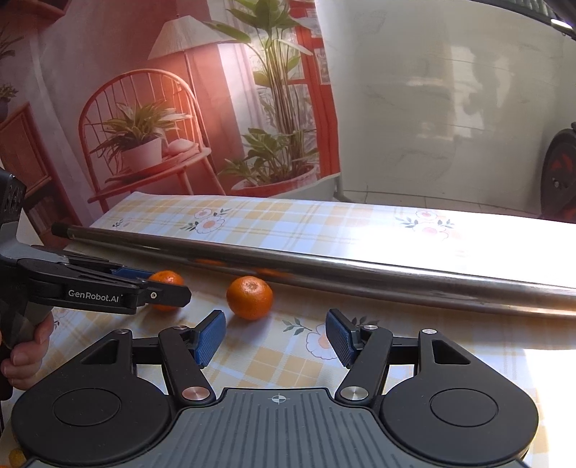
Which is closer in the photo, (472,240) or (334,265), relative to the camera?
(334,265)

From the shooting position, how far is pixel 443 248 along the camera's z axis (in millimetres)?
224

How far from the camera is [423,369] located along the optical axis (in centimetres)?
6.1

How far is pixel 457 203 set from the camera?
3.533 ft

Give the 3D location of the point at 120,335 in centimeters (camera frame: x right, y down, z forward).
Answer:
(-5.8, 3.1, 8.3)

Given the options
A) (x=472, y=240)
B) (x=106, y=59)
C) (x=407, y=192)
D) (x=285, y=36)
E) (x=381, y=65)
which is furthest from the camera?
(x=407, y=192)

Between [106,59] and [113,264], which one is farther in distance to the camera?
[106,59]

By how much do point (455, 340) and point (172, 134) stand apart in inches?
34.60

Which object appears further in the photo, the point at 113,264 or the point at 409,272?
the point at 113,264

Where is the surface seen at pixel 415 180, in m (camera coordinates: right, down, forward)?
(0.662, -0.340, 1.130)

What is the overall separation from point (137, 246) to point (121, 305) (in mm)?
177

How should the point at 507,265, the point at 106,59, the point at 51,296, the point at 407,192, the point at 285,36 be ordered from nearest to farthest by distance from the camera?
the point at 51,296 → the point at 507,265 → the point at 106,59 → the point at 285,36 → the point at 407,192

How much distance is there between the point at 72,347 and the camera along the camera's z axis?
0.209m

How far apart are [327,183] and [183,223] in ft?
2.733

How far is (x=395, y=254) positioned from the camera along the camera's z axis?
0.233 m

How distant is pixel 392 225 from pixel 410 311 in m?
0.119

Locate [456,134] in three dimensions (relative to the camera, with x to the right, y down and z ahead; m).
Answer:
(0.790, -0.514, 0.903)

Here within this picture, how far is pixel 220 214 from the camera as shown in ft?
1.181

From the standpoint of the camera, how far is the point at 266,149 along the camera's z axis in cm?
91.0

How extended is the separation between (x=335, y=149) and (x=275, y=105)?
30.9 cm

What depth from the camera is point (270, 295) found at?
20.1 cm

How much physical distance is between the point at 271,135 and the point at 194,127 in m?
0.271

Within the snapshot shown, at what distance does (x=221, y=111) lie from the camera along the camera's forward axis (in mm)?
782
